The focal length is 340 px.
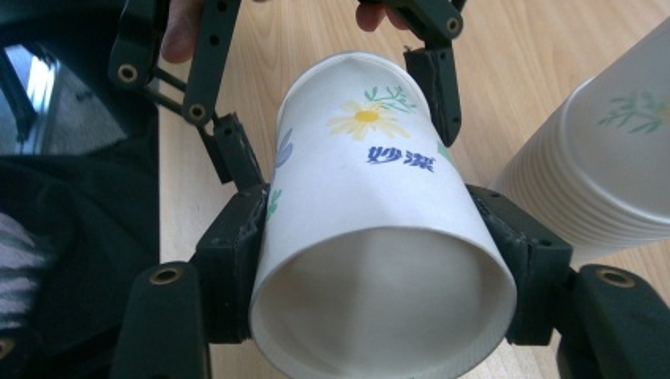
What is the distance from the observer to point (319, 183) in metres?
0.069

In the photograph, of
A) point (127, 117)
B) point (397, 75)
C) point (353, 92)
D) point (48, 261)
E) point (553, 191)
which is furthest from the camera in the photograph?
point (127, 117)

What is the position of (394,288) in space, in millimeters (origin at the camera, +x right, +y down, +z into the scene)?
(13, 22, 74)

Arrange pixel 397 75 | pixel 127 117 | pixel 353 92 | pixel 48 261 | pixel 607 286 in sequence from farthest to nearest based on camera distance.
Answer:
pixel 127 117, pixel 48 261, pixel 397 75, pixel 353 92, pixel 607 286

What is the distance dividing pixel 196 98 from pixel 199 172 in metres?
0.150

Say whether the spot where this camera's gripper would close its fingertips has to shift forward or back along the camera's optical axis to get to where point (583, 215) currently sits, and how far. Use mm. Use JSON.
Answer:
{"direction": "forward", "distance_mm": 34}

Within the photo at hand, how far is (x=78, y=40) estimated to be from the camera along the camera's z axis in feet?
1.207

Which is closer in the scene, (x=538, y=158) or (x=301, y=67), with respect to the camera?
(x=538, y=158)

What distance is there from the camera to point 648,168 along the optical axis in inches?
4.51

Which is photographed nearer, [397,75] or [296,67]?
[397,75]

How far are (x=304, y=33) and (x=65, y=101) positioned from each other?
1.225 m

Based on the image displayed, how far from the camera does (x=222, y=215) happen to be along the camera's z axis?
3.19 inches

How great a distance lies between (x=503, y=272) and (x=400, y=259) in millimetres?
20

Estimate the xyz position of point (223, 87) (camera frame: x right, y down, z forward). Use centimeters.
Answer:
(-9.4, -8.6, 29.1)

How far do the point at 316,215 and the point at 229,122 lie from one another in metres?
0.081

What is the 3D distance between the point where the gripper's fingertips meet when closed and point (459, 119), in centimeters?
6.7

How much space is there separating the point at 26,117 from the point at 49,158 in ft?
3.585

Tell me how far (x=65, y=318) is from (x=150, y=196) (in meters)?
0.115

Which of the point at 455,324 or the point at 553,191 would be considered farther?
the point at 553,191

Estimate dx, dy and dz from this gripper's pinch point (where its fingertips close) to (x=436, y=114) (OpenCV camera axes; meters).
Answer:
(0.035, -0.038, 0.034)

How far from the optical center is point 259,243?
0.077 meters

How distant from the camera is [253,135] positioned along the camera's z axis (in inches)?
10.64

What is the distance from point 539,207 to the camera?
0.168 metres

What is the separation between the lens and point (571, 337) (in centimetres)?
6.5

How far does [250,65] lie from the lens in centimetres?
29.9

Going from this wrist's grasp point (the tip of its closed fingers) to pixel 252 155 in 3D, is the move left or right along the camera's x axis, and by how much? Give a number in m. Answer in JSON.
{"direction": "left", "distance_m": 0.041}

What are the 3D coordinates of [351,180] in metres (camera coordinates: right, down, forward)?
(0.003, -0.002, 0.066)
